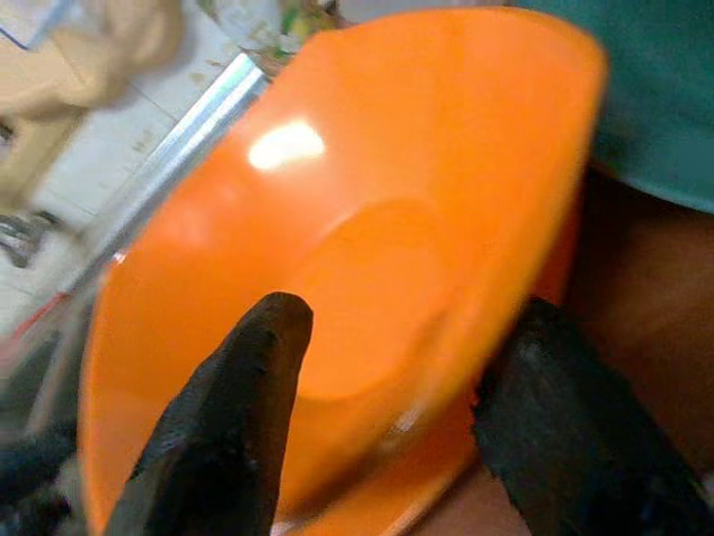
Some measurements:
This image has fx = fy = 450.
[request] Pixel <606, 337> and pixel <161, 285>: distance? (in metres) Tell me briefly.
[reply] Measured in 3D, the distance from pixel <606, 337> to pixel <161, 285> is 0.194 metres.
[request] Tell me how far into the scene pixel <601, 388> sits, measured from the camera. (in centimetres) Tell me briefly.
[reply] Pixel <601, 388> is at a depth of 6.4 centimetres.
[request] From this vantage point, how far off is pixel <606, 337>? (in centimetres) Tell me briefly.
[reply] From the viewpoint of this photo, pixel <606, 337> is 11.8 centimetres away.
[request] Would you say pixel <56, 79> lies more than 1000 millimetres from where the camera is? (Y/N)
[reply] N.
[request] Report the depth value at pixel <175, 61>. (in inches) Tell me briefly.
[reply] Pixel <175, 61> lies at roughly 20.3 inches from the camera.
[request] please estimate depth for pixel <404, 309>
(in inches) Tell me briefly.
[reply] The camera sees pixel <404, 309> at a depth of 7.0 inches.
